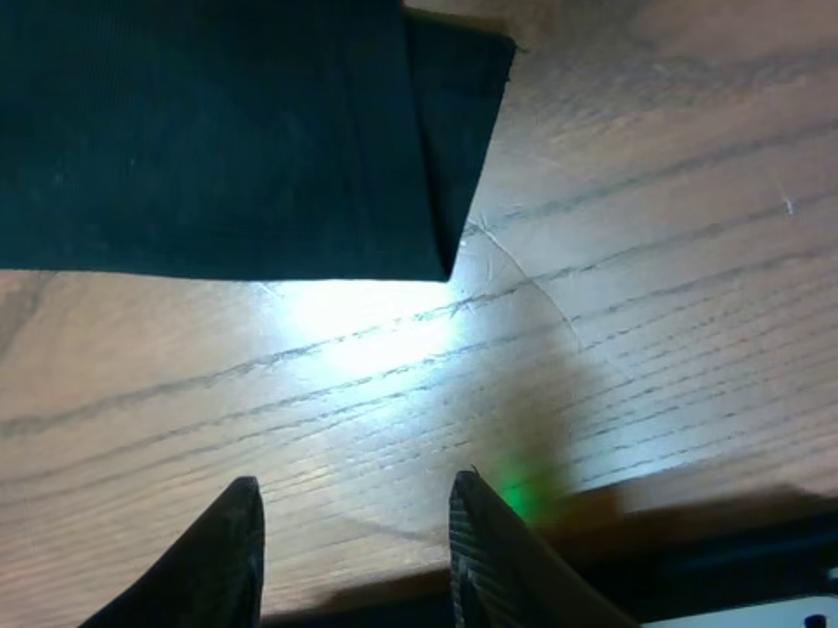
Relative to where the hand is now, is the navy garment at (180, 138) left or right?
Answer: Confirmed: left.
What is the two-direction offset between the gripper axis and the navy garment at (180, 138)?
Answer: It's 4.3 cm left and 5.2 cm up in the gripper's frame.
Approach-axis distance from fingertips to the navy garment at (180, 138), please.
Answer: 7.4 cm ahead.
